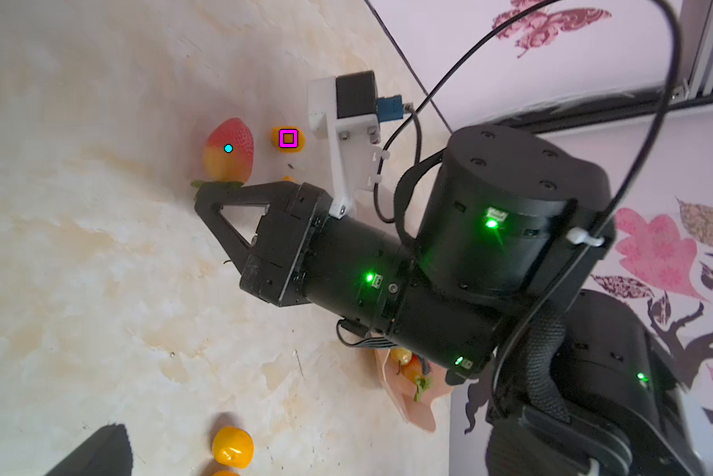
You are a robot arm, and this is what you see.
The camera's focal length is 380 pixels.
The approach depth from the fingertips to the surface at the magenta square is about 30.6 cm.
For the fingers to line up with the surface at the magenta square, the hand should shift 1.4 cm to the left.
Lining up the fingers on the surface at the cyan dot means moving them 5.5 cm to the left and 1.2 cm up.
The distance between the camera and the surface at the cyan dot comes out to 28.0 cm.
